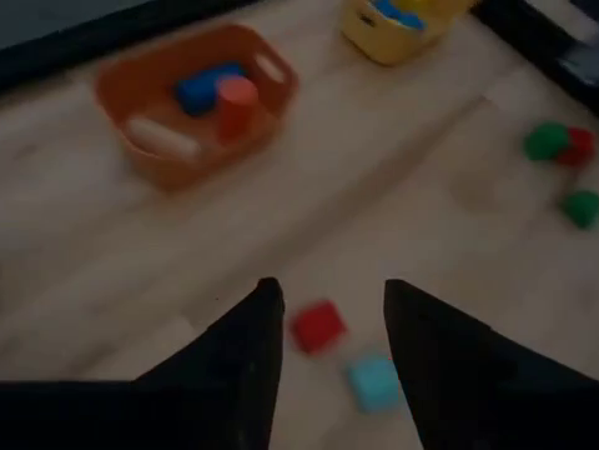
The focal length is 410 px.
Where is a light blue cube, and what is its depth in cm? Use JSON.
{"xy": [371, 380], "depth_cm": 28.8}
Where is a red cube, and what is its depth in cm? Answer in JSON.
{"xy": [318, 326], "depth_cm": 28.6}
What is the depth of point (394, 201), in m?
0.385
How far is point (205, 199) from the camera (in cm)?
34.4
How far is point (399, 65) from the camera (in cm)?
47.5
